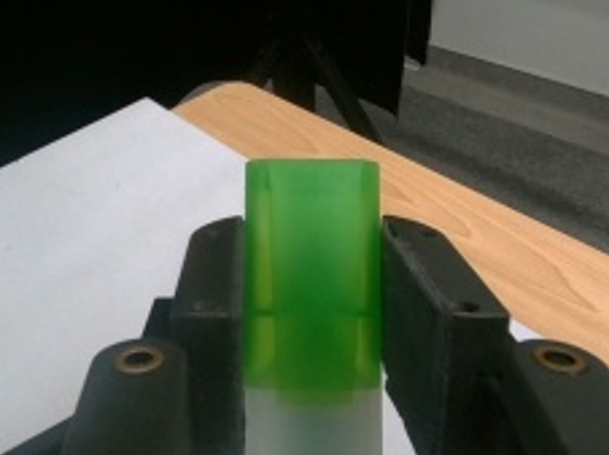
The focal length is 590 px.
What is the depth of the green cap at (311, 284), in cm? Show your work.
Actual size ≈ 3.5 cm
Opposite edges: (311, 160), (311, 399)
Apparent size = 399 - 160 = 239 px
Distance from the camera = focal length × actual size / apparent size = 590 × 3.5 / 239 = 8.6 cm
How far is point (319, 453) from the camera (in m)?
0.080
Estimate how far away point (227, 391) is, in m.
0.071
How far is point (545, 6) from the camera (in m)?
1.475
